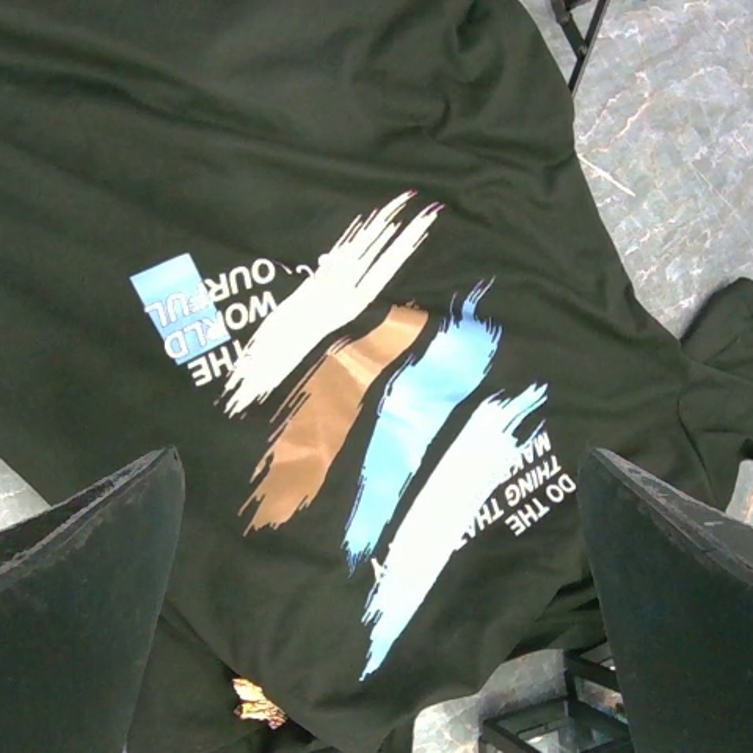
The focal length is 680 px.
which way to nudge the arm for the black cloth at (x=88, y=196), left or right
=> left
Along the approach axis, how far is the black cloth at (x=88, y=196) ahead of the jaws, in metres?
=> 0.199
